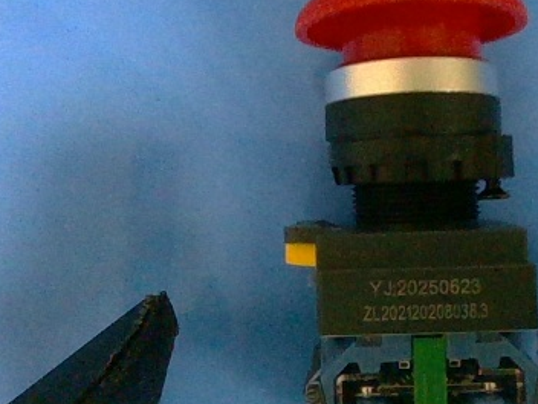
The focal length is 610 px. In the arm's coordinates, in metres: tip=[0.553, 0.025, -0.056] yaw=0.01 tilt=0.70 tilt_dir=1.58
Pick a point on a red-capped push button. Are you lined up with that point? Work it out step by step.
Red-capped push button: at (410, 256)
Going straight down, the gripper lands at: (409, 301)
Gap right in the image ≈ -0.002 m
Gap up in the image ≈ 0.007 m
Image right, in the arm's axes = (cos(yaw), sin(yaw)) = (cos(0.01), sin(0.01)) = (1.000, 0.010)
Image up, in the arm's axes = (-sin(yaw), cos(yaw)) = (-0.010, 1.000)
Move = gap right * image right + gap up * image up = -0.002 * (1.000, 0.010) + 0.007 * (-0.010, 1.000) = (-0.002, 0.007) m
New position = tip + move = (0.553, 0.025) + (-0.002, 0.007) = (0.551, 0.032) m
Length of the move = sqrt((-0.002)^2 + 0.007^2) = 0.007 m
Lined up (within 0.02 m)? 0.007 < 0.02, so yes
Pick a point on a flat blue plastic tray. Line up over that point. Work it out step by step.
Flat blue plastic tray: at (83, 11)
Going straight down, the gripper lands at: (409, 301)
Gap right in the image ≈ -0.064 m
Gap up in the image ≈ 0.056 m
Image right, in the arm's axes = (cos(yaw), sin(yaw)) = (cos(0.01), sin(0.01)) = (1.000, 0.010)
Image up, in the arm's axes = (-sin(yaw), cos(yaw)) = (-0.010, 1.000)
Move = gap right * image right + gap up * image up = -0.064 * (1.000, 0.010) + 0.056 * (-0.010, 1.000) = (-0.065, 0.055) m
New position = tip + move = (0.553, 0.025) + (-0.065, 0.055) = (0.488, 0.080) m
Length of the move = sqrt((-0.065)^2 + 0.055^2) = 0.085 m
Lined up already (within 0.02 m)? 0.085 >= 0.02, so no
